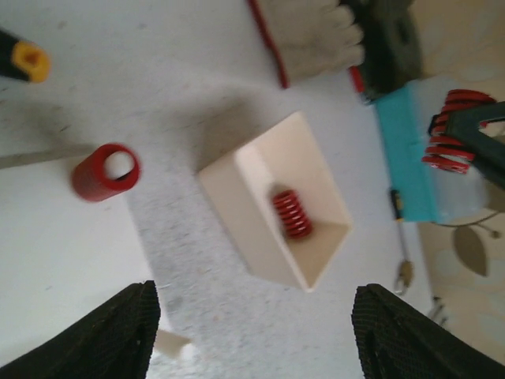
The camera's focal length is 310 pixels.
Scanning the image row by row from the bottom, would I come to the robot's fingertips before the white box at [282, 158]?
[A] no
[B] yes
B
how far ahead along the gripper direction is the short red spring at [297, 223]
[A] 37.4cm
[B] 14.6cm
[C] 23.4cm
C
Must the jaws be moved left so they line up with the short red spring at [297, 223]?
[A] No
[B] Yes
A
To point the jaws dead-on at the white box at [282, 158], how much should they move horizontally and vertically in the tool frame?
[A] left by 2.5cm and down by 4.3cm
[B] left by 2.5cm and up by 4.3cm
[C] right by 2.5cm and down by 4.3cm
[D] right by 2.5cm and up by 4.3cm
C
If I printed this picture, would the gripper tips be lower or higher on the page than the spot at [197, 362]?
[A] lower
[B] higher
B
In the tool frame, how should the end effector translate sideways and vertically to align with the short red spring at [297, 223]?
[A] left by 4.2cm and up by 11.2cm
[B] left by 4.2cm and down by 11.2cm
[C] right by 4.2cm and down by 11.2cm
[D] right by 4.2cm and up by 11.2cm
C
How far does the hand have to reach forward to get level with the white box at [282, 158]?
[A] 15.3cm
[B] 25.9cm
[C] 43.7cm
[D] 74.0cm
B
